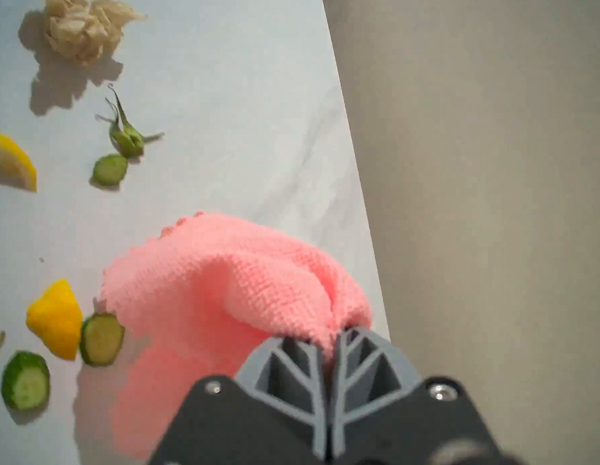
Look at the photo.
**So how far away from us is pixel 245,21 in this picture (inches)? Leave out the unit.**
15.3

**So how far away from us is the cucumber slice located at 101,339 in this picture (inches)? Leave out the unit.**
7.1

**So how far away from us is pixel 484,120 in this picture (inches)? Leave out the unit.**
28.5

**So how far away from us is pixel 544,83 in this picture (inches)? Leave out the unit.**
25.4

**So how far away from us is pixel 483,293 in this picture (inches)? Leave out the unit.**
31.7

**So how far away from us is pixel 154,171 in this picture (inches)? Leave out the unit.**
9.5

